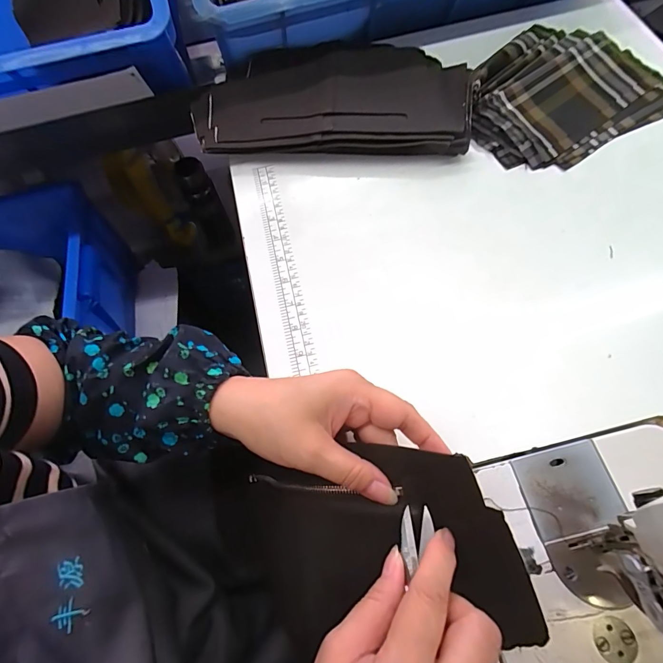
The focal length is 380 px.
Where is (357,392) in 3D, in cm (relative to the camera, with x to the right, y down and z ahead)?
(1.7, 3.9, 24.5)

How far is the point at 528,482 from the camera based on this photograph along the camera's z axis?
0.276m

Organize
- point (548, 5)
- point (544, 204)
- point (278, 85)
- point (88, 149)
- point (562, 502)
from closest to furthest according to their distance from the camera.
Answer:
point (562, 502)
point (544, 204)
point (278, 85)
point (548, 5)
point (88, 149)

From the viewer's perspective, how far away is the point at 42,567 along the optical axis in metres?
0.221

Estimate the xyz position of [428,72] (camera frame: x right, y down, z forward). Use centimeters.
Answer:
(11.4, -30.7, 44.7)

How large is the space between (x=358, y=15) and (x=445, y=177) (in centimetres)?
25.0

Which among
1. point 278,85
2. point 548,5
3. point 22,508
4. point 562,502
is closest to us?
point 22,508

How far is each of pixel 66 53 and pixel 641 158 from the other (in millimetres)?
611

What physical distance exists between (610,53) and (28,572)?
69.8 centimetres

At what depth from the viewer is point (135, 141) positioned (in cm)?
57.9

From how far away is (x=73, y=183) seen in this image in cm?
62.8

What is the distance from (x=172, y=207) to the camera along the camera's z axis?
857 mm

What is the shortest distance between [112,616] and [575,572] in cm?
31.0

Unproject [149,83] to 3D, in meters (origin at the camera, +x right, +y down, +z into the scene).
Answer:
(-0.219, -0.298, 0.456)

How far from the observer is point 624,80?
0.421 m

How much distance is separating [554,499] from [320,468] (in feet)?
0.574

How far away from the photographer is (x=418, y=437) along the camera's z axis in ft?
0.819

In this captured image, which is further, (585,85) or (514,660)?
(585,85)

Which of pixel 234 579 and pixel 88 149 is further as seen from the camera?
pixel 88 149

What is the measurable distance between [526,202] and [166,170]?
772 mm

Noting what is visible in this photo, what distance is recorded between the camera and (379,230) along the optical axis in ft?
1.427

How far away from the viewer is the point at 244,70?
0.460 m

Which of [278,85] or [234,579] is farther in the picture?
[278,85]
